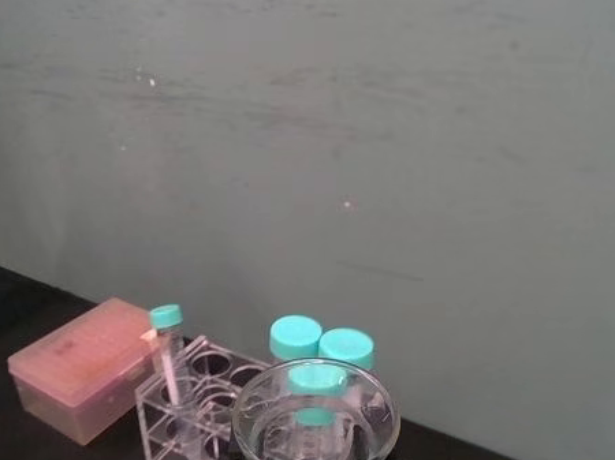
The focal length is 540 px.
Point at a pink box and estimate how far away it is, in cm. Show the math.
Pixel: (77, 377)
Edges: (28, 411), (147, 342)
Size in the image = sqrt((147 - 28)^2 + (411 - 342)^2) = 138 px
Physical size ≈ 11.6 cm
Distance from the camera = focal length * physical size / size in the image = 540 * 11.6 / 138 = 45.4 cm
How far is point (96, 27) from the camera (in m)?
0.834
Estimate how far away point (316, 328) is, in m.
0.354
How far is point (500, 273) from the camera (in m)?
0.653
